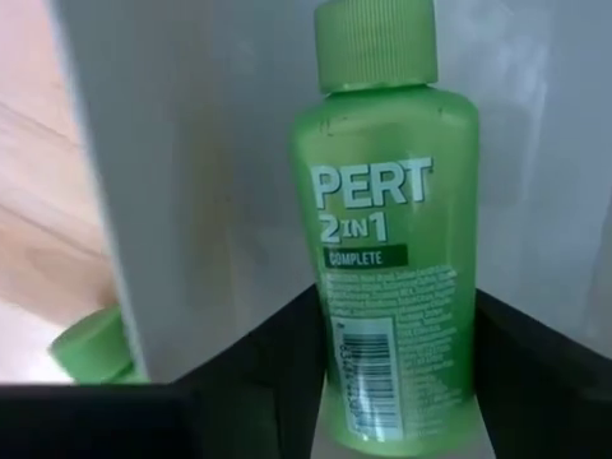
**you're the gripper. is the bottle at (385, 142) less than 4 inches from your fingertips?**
Yes.

